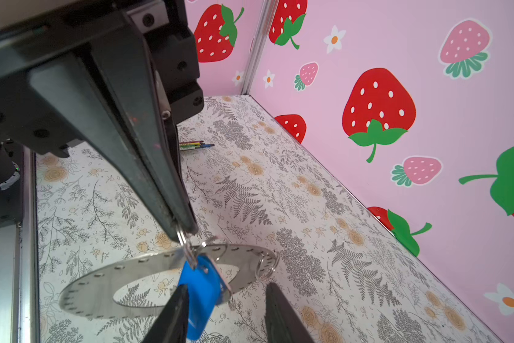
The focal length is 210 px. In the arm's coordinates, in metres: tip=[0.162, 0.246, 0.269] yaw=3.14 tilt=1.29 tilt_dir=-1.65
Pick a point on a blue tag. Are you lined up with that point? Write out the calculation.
Blue tag: at (203, 279)
Going straight down, the gripper lands at: (225, 296)
Gap right in the picture ≈ -0.011 m
Gap up in the picture ≈ 0.004 m
Picture right, in the arm's axes = (cos(yaw), sin(yaw)) = (cos(3.14), sin(3.14)) = (-1.000, 0.002)
Picture up, in the arm's axes = (-sin(yaw), cos(yaw)) = (-0.002, -1.000)
Move = gap right × picture right + gap up × picture up = -0.011 × (-1.000, 0.002) + 0.004 × (-0.002, -1.000) = (0.011, -0.004) m
Goal = tip + move = (0.162, 0.246) + (0.011, -0.004) = (0.173, 0.242) m
Length of the move = √(0.011² + (-0.004)²) = 0.012 m
Lined up (within 0.02 m)? 0.012 < 0.02, so yes
